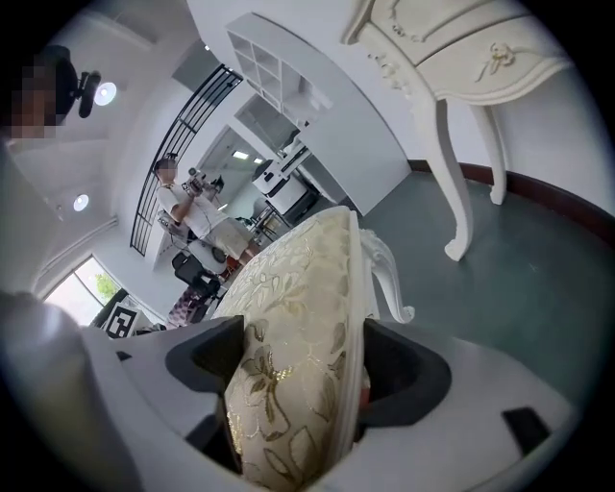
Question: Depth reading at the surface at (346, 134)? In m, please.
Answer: 0.76 m.

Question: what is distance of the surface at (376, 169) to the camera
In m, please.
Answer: I'd estimate 0.82 m.

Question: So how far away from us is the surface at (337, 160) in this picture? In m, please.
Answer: I'd say 0.82 m.

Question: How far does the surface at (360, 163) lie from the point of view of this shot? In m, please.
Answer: Approximately 0.81 m.

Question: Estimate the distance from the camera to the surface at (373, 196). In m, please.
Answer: Around 0.88 m.

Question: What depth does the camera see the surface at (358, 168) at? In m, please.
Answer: Roughly 0.82 m.

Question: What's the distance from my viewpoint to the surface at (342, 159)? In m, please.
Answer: Roughly 0.81 m.

